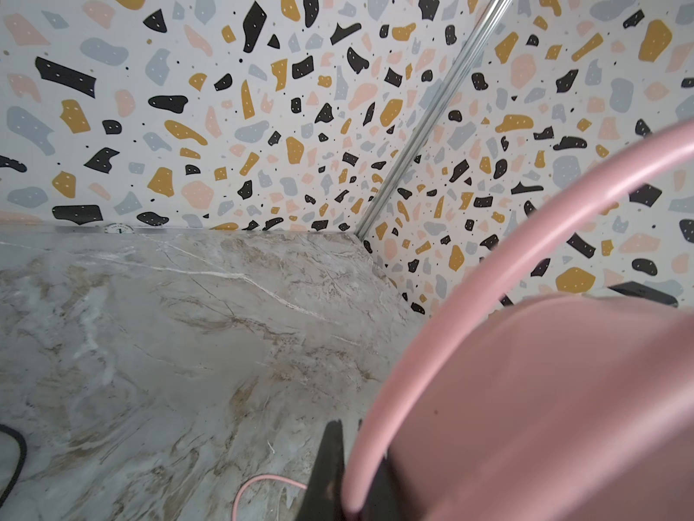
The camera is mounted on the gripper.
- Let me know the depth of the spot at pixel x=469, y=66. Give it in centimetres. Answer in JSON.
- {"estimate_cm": 70.6}
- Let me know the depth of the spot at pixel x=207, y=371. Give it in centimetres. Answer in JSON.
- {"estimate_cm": 40.7}
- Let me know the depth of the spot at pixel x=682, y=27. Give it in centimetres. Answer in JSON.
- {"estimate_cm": 49.7}
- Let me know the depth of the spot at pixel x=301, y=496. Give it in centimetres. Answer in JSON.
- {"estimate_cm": 35.4}
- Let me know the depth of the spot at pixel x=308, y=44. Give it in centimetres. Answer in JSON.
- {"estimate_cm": 50.5}
